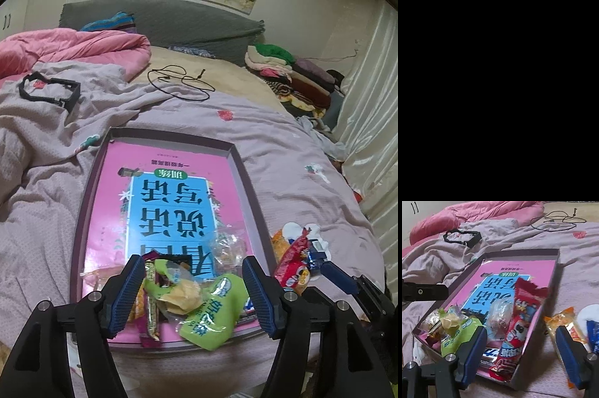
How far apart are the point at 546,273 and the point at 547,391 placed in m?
0.229

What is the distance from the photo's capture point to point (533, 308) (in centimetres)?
13.9

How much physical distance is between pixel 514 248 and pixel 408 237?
7.126 feet

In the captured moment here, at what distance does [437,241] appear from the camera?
1.616ft

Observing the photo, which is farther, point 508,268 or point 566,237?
point 566,237

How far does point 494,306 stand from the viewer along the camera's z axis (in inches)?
8.53

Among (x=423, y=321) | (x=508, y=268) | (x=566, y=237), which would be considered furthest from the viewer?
(x=566, y=237)

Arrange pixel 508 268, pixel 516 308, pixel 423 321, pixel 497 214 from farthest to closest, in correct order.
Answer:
pixel 497 214 > pixel 508 268 > pixel 423 321 > pixel 516 308

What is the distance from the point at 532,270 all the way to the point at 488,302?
0.125 metres

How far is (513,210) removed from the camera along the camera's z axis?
0.853 meters

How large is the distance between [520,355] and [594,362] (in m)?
0.091

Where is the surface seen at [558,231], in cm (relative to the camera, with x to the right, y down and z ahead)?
(21.6, -25.9, 47.6)

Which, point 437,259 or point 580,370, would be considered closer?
point 580,370

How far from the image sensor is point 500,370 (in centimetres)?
13.9

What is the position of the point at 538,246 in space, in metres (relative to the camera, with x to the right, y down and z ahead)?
(0.107, -0.152, 0.384)

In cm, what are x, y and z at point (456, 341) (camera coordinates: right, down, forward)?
(-5.9, 5.5, 18.1)

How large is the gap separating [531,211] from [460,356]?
0.976m

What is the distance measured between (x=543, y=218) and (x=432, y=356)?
0.926m

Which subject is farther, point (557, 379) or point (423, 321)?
point (423, 321)

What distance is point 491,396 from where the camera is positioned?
6.07 inches

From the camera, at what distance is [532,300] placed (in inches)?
5.46

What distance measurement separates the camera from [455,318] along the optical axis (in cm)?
20.8

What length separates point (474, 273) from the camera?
39.2 cm
